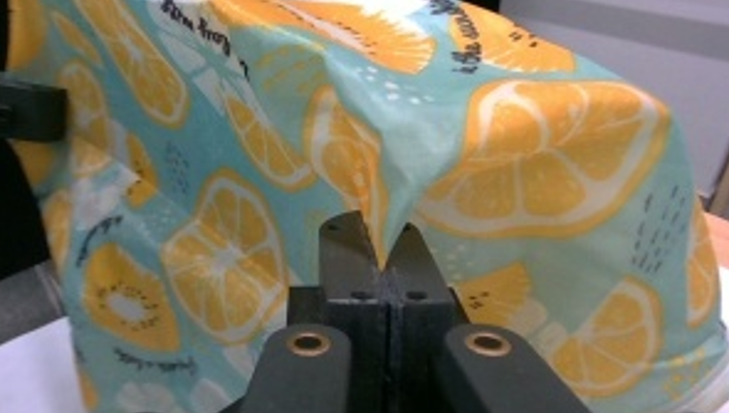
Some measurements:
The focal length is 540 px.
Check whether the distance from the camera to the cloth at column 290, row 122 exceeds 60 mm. yes
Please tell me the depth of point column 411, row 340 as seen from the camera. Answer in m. That's 0.079 m.
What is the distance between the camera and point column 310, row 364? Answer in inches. About 2.5 in from the camera.
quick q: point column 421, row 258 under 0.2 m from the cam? yes
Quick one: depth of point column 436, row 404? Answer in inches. 3.0 in or so.
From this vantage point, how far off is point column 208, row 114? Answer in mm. The depth is 156 mm.
